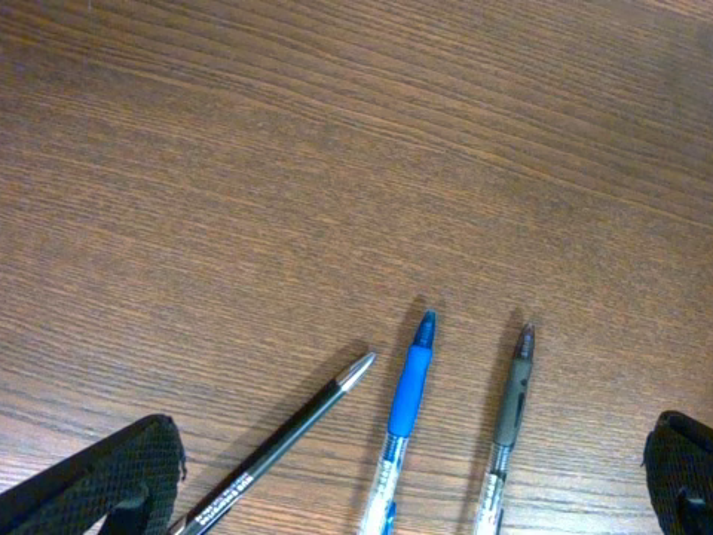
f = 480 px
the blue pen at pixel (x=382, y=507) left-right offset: left: 1.7 centimeters
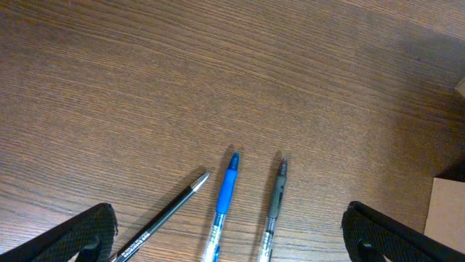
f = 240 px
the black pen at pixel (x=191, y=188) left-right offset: left: 3.7 centimeters
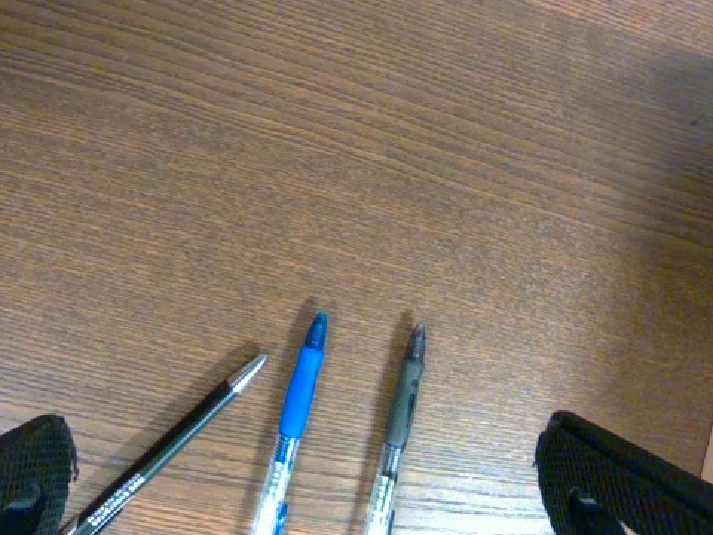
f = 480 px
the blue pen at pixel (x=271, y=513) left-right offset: left: 1.8 centimeters
